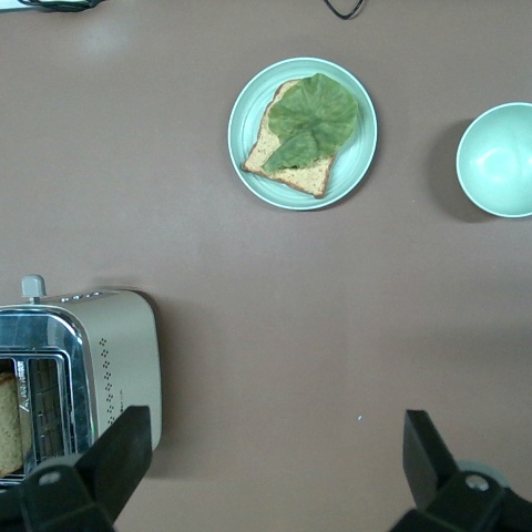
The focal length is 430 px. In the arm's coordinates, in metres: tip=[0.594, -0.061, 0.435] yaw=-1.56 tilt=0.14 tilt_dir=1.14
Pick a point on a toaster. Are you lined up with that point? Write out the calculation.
Toaster: pixel (81, 351)
Spot straight below the gripper: (339, 306)
Offset right in the image ≈ -0.268 m
Offset up in the image ≈ -0.029 m
Image right, in the arm's axes = (cos(yaw), sin(yaw)) = (cos(-1.56), sin(-1.56)) = (0.011, -1.000)
Image up, in the arm's axes = (-sin(yaw), cos(yaw)) = (1.000, 0.011)
Move = offset right * image right + offset up * image up = -0.268 * (0.011, -1.000) + (-0.029) * (1.000, 0.011) = (-0.032, 0.268) m
Goal = tip + move = (0.594, -0.061) + (-0.032, 0.268) = (0.562, 0.207) m
Length of the move = sqrt((-0.032)^2 + 0.268^2) = 0.270 m
Lined up (within 0.02 m)? 0.270 >= 0.02, so no
